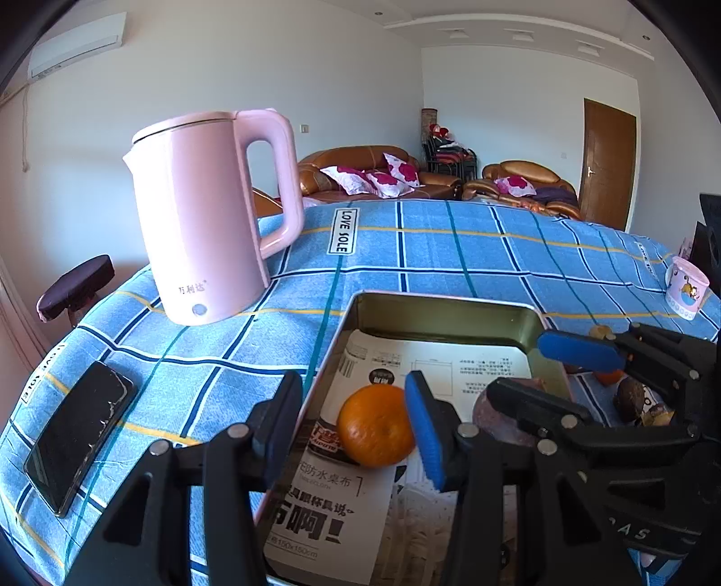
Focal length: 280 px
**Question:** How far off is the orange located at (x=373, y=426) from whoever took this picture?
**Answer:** Around 12.5 centimeters.

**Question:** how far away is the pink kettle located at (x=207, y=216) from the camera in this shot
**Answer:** Around 22.7 centimeters.

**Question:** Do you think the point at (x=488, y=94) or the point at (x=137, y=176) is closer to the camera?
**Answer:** The point at (x=137, y=176).

